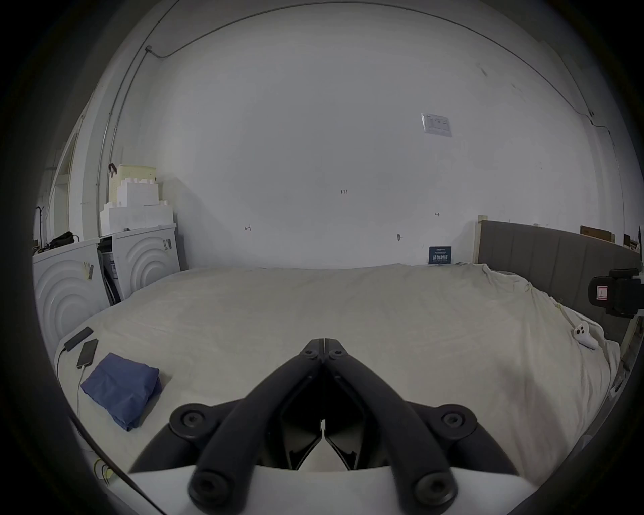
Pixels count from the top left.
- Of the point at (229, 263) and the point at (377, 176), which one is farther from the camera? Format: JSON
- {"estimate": "point at (229, 263)"}
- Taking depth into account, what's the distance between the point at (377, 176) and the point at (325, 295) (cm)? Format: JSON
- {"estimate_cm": 79.7}
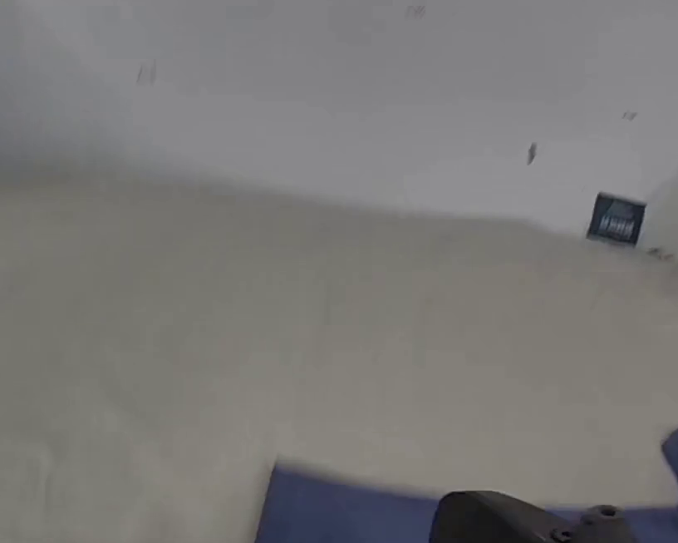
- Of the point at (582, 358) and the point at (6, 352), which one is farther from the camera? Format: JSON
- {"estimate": "point at (582, 358)"}
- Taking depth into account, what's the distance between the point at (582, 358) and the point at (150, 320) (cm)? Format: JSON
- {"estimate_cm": 59.2}
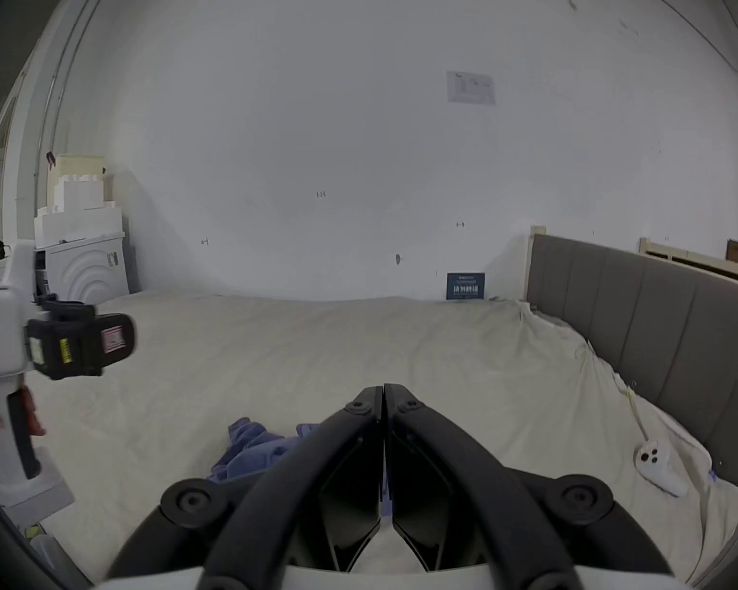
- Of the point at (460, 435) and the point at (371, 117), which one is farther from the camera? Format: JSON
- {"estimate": "point at (371, 117)"}
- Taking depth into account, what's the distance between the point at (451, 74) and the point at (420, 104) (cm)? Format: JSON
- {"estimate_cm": 22.6}
